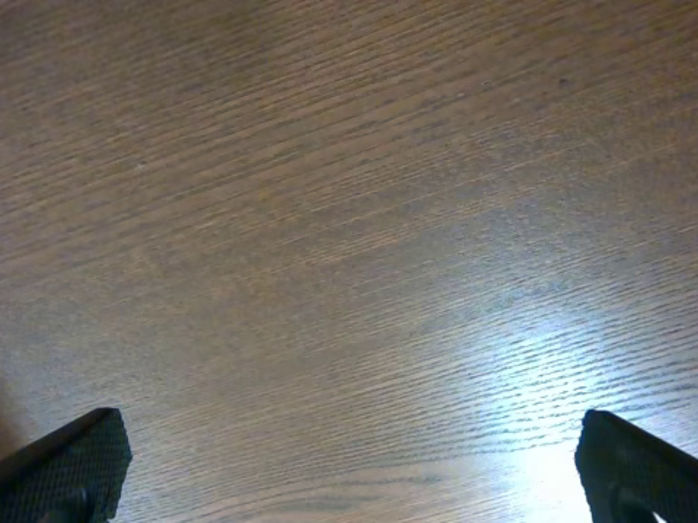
### From the camera's point of view, is the surface at column 317, row 96 or the surface at column 131, row 484 farther away?
The surface at column 131, row 484

### Checking: how far is the surface at column 317, row 96 from the surface at column 386, row 115?
2.9cm

### How far does the surface at column 272, row 448 lie from the point of view of this shot?
24.3cm

### How far is the surface at column 316, row 340 from where the picture was taken?
22.6cm

